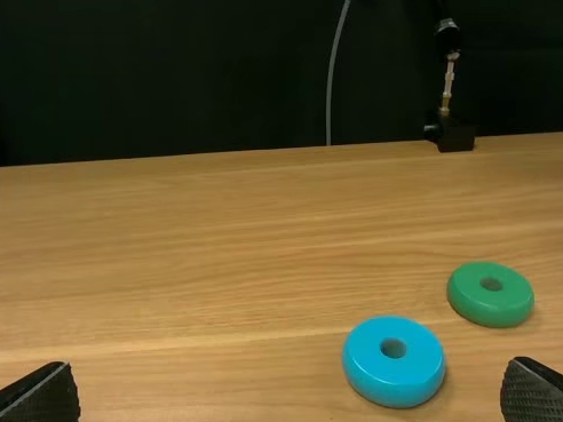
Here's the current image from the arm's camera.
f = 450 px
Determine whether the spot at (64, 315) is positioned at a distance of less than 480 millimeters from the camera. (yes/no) yes
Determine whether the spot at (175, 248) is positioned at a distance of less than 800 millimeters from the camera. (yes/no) yes
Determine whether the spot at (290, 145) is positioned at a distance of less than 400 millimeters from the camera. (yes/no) no
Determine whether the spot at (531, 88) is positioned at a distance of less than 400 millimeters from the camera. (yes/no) no
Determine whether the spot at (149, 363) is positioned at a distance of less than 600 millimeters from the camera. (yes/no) yes
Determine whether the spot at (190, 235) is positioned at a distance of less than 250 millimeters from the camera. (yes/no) no
